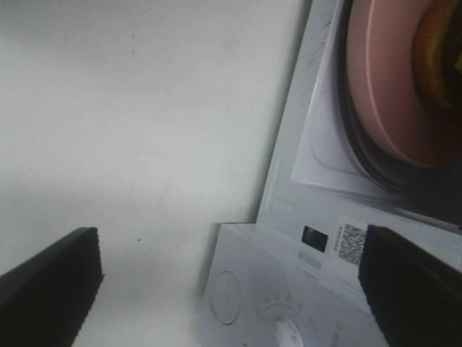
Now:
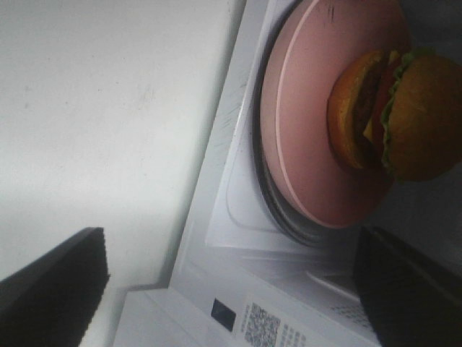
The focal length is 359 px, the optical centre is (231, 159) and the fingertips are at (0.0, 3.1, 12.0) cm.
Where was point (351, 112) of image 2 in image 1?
[441, 45]
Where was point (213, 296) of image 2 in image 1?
[303, 224]
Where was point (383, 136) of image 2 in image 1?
out of view
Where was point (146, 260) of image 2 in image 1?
[234, 200]
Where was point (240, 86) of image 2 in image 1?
[324, 25]
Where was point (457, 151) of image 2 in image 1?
out of view
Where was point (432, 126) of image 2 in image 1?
out of view
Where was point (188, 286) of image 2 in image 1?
[276, 219]
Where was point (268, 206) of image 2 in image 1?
[352, 147]
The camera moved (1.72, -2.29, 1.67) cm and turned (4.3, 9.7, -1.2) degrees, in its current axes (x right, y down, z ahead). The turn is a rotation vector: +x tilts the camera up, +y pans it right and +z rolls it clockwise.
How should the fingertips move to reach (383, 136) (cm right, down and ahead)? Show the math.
In image 1: out of view, so can't triangulate
Depth by eye ~ 28.2 cm
Right of the camera ~ 11.8 cm
Down from the camera ~ -1.7 cm
From the fingertips = (right, down, depth) - fingertips = (11.8, -1.7, 28.2) - (0.0, 3.1, 12.0) = (11.8, -4.8, 16.2) cm
Would closing now pinch that exact spot? no
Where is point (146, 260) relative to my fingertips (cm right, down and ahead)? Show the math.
In image 1: (234, 200)
Lens distortion: small
Corrected for the turn = (234, 200) rotated by (-4.3, -9.7, 1.2) degrees = (171, 228)
Parallax in y = 228 - 260 = -32 px
Pixels from centre = 228 - 159 = 69 px
Depth = (focal length * move down - pixels from centre * move ahead) / parallax = (359 * (-2.29) - 69 * 1.67) / (-32) = (-822.11 - 115.23) / (-32) = -937.34 / (-32) = 29.3 cm
Right of the camera = (x - centre x) * depth / focal length = (146 - 231) * 29.3 / 359 = -6.9 cm
Down from the camera = (y - centre y) * depth / focal length = (260 - 159) * 29.3 / 359 = 8.2 cm
From the fingertips = (right, down, depth) - fingertips = (-6.9, 8.2, 29.3) - (0.0, 3.1, 12.0) = (-6.9, 5.1, 17.3) cm
Would closing now pinch that exact spot? no
